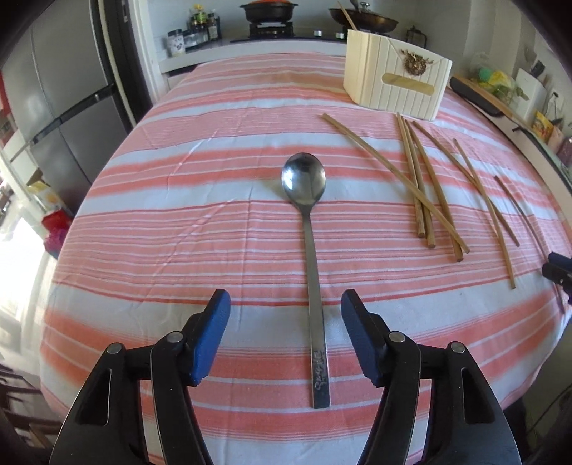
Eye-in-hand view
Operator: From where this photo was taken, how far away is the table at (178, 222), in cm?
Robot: Around 16 cm
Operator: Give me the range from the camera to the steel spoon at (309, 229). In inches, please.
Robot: Around 6 in
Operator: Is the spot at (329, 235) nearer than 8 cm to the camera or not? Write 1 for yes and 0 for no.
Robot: 0
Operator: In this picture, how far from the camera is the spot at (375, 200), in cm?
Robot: Around 17 cm
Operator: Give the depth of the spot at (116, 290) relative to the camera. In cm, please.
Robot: Around 13 cm
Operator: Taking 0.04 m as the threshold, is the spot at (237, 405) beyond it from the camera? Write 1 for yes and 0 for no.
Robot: 1
